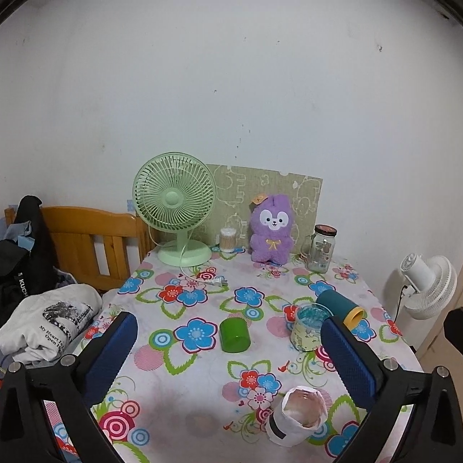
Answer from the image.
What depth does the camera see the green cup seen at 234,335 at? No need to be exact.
about 35 cm
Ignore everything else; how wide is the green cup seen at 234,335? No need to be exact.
about 5 cm
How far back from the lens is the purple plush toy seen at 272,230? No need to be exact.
about 67 cm
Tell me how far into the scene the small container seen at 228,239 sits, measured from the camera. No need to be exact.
about 74 cm
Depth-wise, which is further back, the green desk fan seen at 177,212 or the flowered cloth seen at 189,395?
the green desk fan
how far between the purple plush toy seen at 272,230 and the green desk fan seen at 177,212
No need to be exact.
about 30 cm
